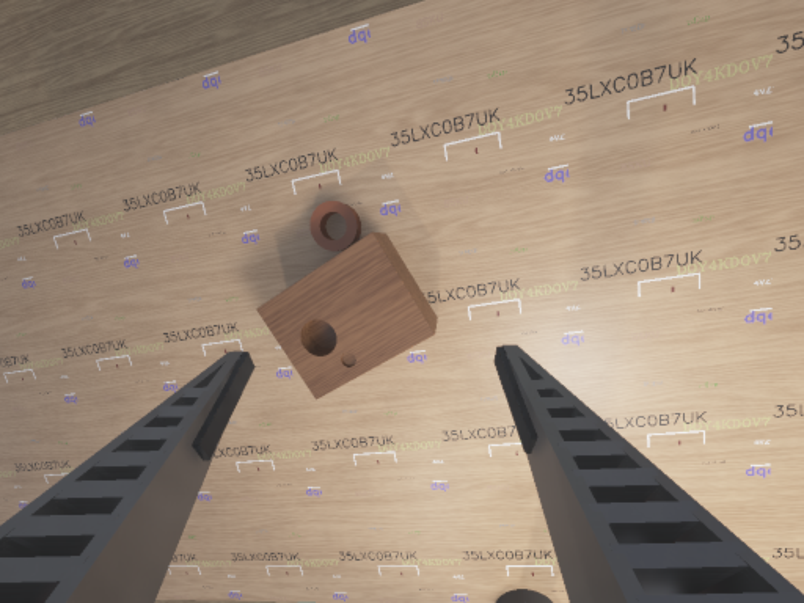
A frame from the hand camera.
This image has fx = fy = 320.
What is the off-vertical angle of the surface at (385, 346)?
90 deg

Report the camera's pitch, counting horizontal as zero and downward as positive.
76 deg

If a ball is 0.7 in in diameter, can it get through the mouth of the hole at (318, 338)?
yes

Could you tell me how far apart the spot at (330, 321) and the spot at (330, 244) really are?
3.7 in

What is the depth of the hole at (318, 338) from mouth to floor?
1.0 in

